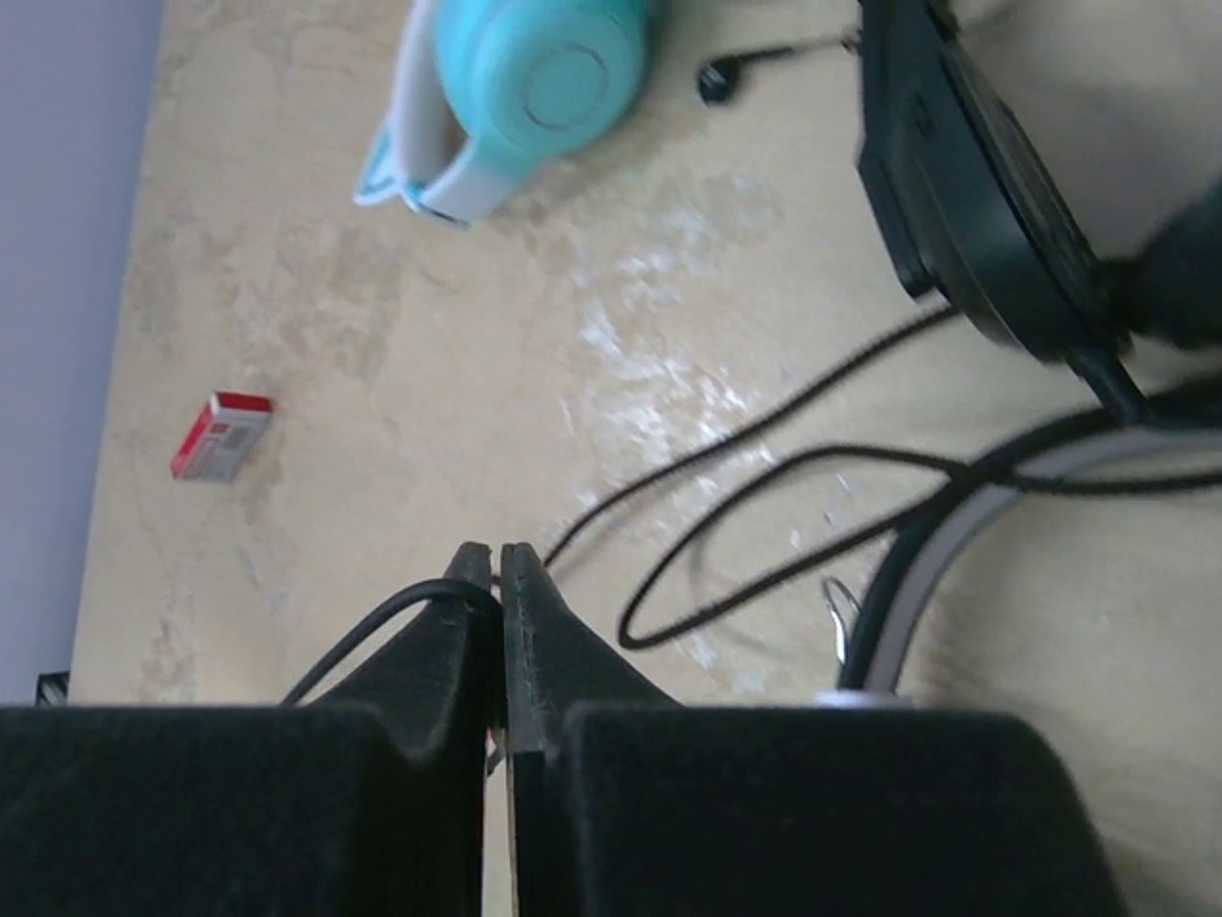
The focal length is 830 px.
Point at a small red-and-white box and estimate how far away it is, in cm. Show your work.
Position in the image: (235, 415)
Endpoints: (194, 422), (247, 453)
Size in the image = sqrt((247 - 194)**2 + (453 - 422)**2) = 61 px
Actual size ~ 4.2 cm
Depth = focal length * actual size / size in the image = 830 * 4.2 / 61 = 57.1 cm
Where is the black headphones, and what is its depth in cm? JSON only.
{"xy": [976, 224], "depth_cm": 19.1}
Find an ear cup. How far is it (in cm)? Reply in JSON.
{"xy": [1207, 291], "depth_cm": 17.2}
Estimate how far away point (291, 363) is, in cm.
52.5
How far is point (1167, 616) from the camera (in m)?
0.22
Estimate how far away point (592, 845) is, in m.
0.03
